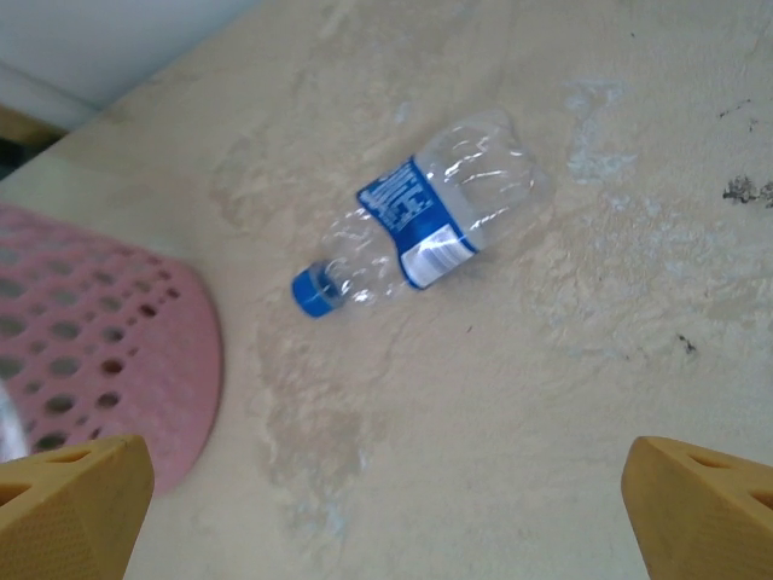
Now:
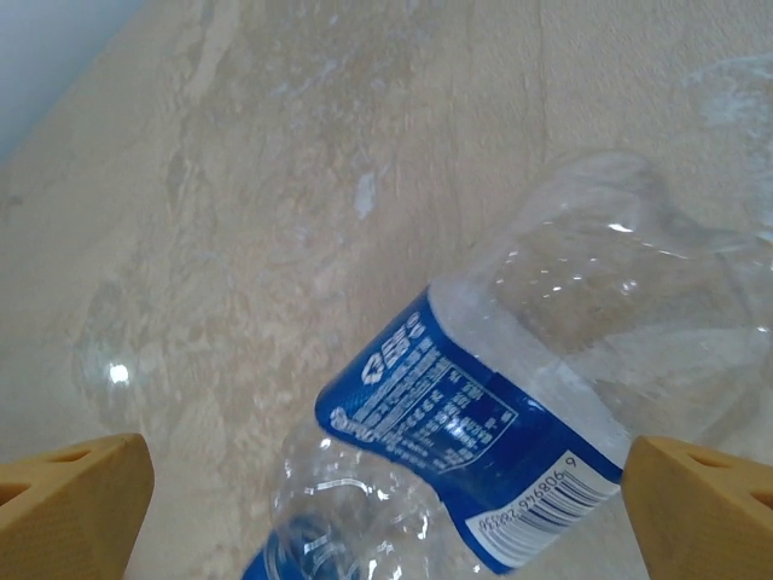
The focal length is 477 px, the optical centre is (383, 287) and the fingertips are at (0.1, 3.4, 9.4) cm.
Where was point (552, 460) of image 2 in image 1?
[440, 226]
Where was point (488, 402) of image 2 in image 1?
[423, 194]
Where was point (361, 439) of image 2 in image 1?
[370, 207]
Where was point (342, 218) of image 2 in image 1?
[386, 123]
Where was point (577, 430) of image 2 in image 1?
[453, 215]
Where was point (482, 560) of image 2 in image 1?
[407, 278]
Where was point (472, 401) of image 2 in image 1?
[417, 192]
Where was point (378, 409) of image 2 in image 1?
[381, 191]
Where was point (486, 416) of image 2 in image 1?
[420, 200]
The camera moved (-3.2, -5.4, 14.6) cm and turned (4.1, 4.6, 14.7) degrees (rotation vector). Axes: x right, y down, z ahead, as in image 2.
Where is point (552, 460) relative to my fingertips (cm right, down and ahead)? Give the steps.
In image 1: (440, 226)
Lens distortion: small
Corrected for the turn = (440, 226) rotated by (-4.1, -4.6, -14.7) degrees = (389, 253)
Shift in y = 253 - 460 = -207 px
Pixels from centre = 253 - 287 = -34 px
Depth = (focal length · move down - pixels from centre · move ahead) / shift = (477 · (-5.4) - (-34) · 14.6) / (-207) = (-2575.8 - (-496.4)) / (-207) = -2079.4 / (-207) = 10.0 cm
Right of the camera = (x - centre x) · depth / focal length = (552 - 383) · 10.0 / 477 = 3.5 cm
Down from the camera = (y - centre y) · depth / focal length = (460 - 287) · 10.0 / 477 = 3.6 cm
From the fingertips = (right, down, depth) - fingertips = (3.5, 3.6, 10.0) - (0.1, 3.4, 9.4) = (3.4, 0.2, 0.6) cm
Would the fingertips close on that exact spot? maybe
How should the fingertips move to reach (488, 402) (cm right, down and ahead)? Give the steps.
In image 1: (423, 194)
Lens distortion: small
Corrected for the turn = (423, 194) rotated by (-4.1, -4.6, -14.7) degrees = (365, 227)
Shift in y = 227 - 402 = -175 px
Pixels from centre = 227 - 287 = -60 px
Depth = (focal length · move down - pixels from centre · move ahead) / shift = (477 · (-5.4) - (-60) · 14.6) / (-175) = (-2575.8 - (-876)) / (-175) = -1699.8 / (-175) = 9.7 cm
Right of the camera = (x - centre x) · depth / focal length = (488 - 383) · 9.7 / 477 = 2.1 cm
Down from the camera = (y - centre y) · depth / focal length = (402 - 287) · 9.7 / 477 = 2.3 cm
From the fingertips = (right, down, depth) - fingertips = (2.1, 2.3, 9.7) - (0.1, 3.4, 9.4) = (2.0, -1.1, 0.3) cm
Would the fingertips close on that exact spot? maybe
